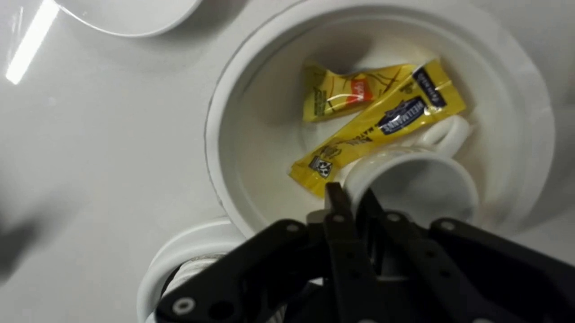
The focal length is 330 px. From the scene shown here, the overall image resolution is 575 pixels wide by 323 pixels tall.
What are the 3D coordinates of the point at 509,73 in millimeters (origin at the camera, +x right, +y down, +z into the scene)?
(90, -37, 135)

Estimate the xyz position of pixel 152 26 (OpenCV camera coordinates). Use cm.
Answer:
(-7.6, -7.7, 18.4)

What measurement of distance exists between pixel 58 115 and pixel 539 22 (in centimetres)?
30.4

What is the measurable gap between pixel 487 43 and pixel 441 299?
0.345 feet

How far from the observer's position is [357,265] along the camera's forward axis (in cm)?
9.3

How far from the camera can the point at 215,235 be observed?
0.750 feet

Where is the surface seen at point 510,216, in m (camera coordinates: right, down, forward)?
(0.106, 0.025, 0.157)

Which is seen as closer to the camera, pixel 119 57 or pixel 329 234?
pixel 329 234

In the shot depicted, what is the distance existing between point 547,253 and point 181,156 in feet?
0.845

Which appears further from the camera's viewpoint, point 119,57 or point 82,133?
point 82,133

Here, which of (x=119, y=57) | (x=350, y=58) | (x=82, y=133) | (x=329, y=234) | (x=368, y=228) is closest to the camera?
(x=329, y=234)

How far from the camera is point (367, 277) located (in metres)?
0.088

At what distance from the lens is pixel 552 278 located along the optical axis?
0.093 metres

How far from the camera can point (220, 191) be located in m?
0.183

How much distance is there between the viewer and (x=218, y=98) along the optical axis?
15.1 centimetres

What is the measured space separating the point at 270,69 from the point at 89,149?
17.4 centimetres

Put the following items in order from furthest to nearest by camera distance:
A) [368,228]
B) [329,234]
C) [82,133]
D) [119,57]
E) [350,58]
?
1. [82,133]
2. [119,57]
3. [350,58]
4. [368,228]
5. [329,234]

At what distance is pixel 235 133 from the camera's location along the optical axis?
0.173 metres

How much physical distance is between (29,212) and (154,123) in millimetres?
173

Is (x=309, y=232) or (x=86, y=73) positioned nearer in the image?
(x=309, y=232)

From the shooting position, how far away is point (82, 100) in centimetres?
23.2

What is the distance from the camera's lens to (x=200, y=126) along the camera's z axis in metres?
0.224
